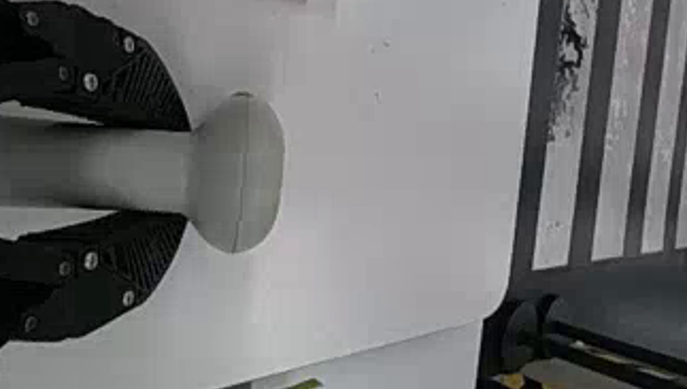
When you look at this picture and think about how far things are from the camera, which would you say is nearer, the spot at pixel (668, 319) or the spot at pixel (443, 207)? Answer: spot at pixel (443, 207)
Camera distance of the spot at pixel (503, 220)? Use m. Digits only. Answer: 0.45
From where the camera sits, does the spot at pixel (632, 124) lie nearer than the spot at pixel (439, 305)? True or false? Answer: False
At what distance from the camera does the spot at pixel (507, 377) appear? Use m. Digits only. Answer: 2.10
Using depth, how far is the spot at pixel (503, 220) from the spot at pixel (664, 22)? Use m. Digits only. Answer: 3.61
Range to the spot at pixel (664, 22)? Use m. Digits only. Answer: 3.15
